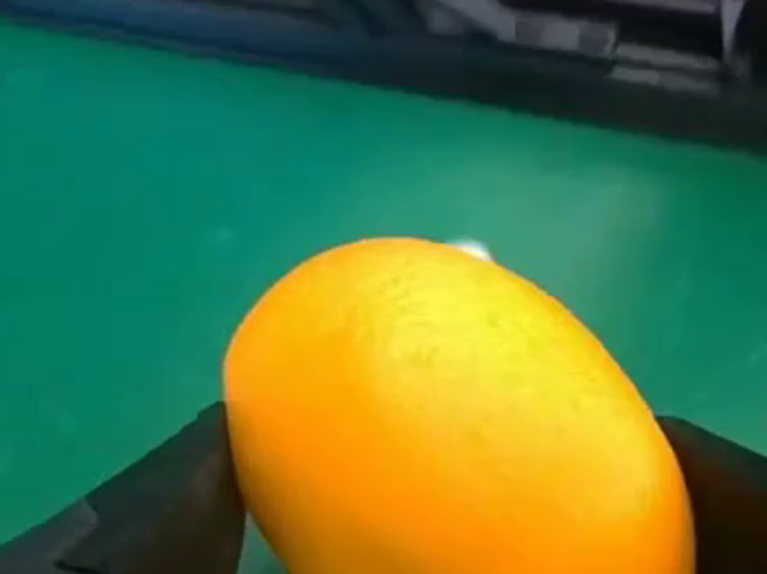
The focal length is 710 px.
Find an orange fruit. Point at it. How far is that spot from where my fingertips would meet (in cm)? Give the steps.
Where the fingertips would meet: pixel (465, 445), depth ~ 10.9 cm
Orange fruit: pixel (459, 472), depth ~ 7.9 cm
Ahead = object depth - fingertip depth = 7.9 - 10.9 = -3.0 cm
Right of the fingertips ~ -0.4 cm
Down from the fingertips ~ -0.2 cm
Straight-line distance = sqrt(ahead**2 + right**2 + down**2) = sqrt((-3.0)**2 + (-0.4)**2 + (-0.2)**2) = 3.0 cm
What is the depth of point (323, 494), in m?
0.084
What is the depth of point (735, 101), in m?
0.209
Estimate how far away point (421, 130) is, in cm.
22.0
